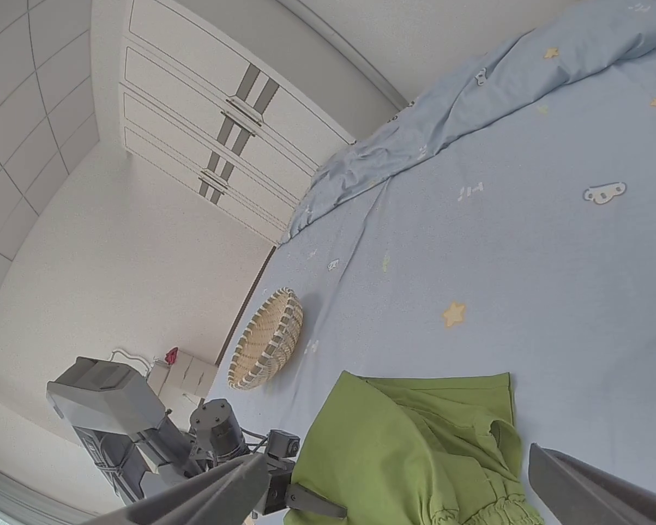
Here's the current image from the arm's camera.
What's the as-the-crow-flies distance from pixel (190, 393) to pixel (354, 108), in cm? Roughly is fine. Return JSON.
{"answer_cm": 327}
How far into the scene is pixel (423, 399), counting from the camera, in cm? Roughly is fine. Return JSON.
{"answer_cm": 27}
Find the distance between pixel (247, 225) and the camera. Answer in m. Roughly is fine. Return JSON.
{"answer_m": 2.70}
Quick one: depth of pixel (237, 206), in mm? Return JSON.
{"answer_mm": 2475}
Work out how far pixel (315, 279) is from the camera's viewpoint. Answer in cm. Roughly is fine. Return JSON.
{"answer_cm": 80}
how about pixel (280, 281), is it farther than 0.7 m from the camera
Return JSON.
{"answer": true}
